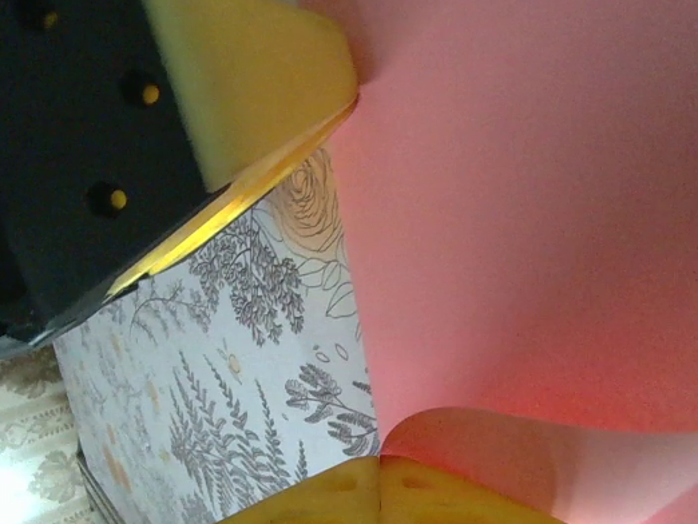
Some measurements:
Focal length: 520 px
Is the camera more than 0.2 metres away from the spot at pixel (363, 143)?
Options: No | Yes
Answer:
No
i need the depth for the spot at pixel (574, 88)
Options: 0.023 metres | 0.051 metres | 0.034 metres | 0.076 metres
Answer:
0.076 metres
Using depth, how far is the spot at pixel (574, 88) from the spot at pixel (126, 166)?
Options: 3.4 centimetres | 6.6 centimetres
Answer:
6.6 centimetres
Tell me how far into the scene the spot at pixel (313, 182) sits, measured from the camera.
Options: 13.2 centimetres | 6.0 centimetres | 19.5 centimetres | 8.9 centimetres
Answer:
13.2 centimetres
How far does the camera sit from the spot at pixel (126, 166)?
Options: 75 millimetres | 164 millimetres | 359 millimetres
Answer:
75 millimetres
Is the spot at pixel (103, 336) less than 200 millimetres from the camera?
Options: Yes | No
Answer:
No
